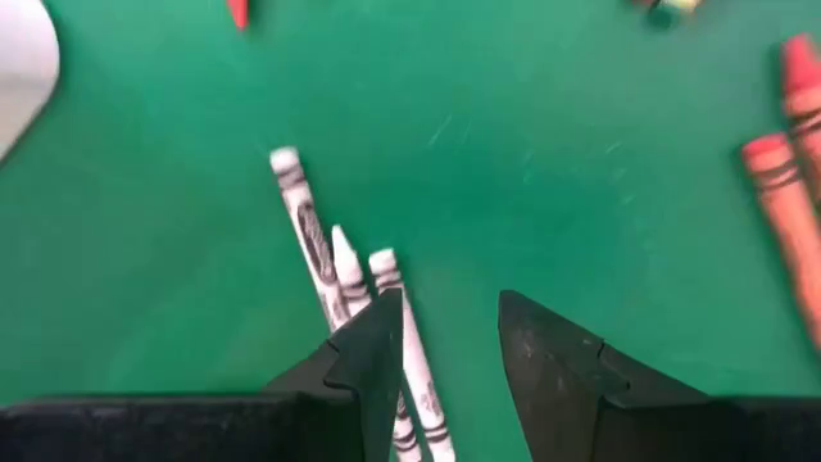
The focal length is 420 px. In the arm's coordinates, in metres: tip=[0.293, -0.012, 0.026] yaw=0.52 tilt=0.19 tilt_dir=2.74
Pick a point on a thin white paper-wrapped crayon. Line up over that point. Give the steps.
Thin white paper-wrapped crayon: pixel (382, 265)
Where the gripper would land: (455, 271)
Offset right in the picture ≈ -0.024 m
Offset up in the picture ≈ 0.002 m
Picture right, in the arm's axes = (cos(yaw), sin(yaw)) = (cos(0.52), sin(0.52)) = (0.868, 0.497)
Picture up, in the arm's axes = (-sin(yaw), cos(yaw)) = (-0.497, 0.868)
Move = offset right × picture right + offset up × picture up = -0.024 × (0.868, 0.497) + 0.002 × (-0.497, 0.868) = (-0.022, -0.010) m
Target = tip + move = (0.293, -0.012) + (-0.022, -0.010) = (0.271, -0.022) m
Length of the move = √((-0.022)² + (-0.010)²) = 0.024 m
Lined up before moving (within 0.02 m)? 0.024 ≥ 0.02, so no
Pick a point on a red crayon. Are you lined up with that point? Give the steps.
Red crayon: pixel (767, 153)
Where the gripper would land: (455, 271)
Offset right in the picture ≈ 0.088 m
Offset up in the picture ≈ 0.039 m
Picture right, in the arm's axes = (cos(yaw), sin(yaw)) = (cos(0.52), sin(0.52)) = (0.868, 0.497)
Picture up, in the arm's axes = (-sin(yaw), cos(yaw)) = (-0.497, 0.868)
Move = offset right × picture right + offset up × picture up = 0.088 × (0.868, 0.497) + 0.039 × (-0.497, 0.868) = (0.057, 0.078) m
Target = tip + move = (0.293, -0.012) + (0.057, 0.078) = (0.350, 0.066) m
Length of the move = √(0.057² + 0.078²) = 0.097 m
Lined up (within 0.02 m)? 0.097 ≥ 0.02, so no
